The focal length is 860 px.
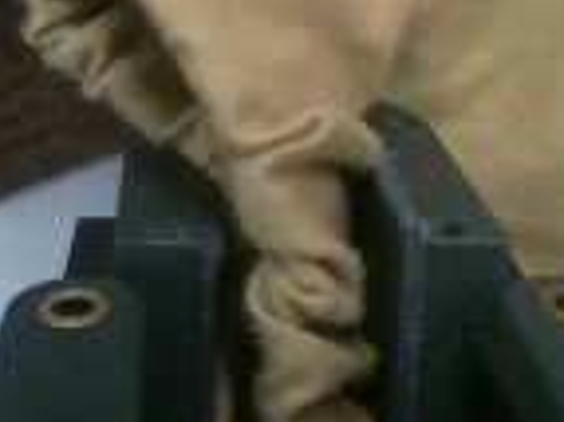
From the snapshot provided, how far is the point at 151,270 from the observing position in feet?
0.250

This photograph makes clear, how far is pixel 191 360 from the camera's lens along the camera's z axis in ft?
0.260

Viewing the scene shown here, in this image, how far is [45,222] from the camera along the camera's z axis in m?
0.290

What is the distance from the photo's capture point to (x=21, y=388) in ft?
0.197
